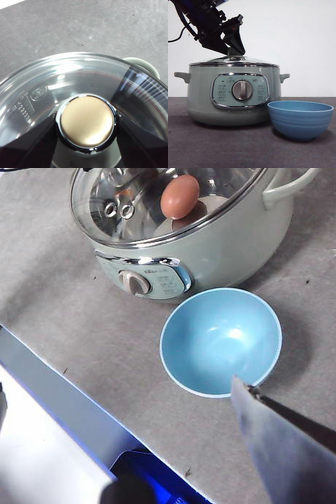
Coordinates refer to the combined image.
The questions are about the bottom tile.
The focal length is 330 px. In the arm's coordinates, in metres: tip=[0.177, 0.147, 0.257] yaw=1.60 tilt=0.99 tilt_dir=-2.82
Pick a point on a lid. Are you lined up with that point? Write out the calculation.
Lid: at (124, 188)
Where the gripper would land if it went straight down: (222, 477)
Error right in the picture ≈ -0.058 m
Error up in the picture ≈ 0.342 m
Picture right, in the arm's axes = (cos(yaw), sin(yaw)) = (cos(1.60), sin(1.60)) = (-0.029, 1.000)
Picture up, in the arm's axes = (-sin(yaw), cos(yaw)) = (-1.000, -0.029)
Move = error right × picture right + error up × picture up = -0.058 × (-0.029, 1.000) + 0.342 × (-1.000, -0.029) = (-0.340, -0.068) m
Goal = tip + move = (0.177, 0.147) + (-0.340, -0.068) = (-0.163, 0.079) m
Length of the move = √((-0.340)² + (-0.068)²) = 0.347 m
Lined up (within 0.02 m)? 0.347 ≥ 0.02, so no
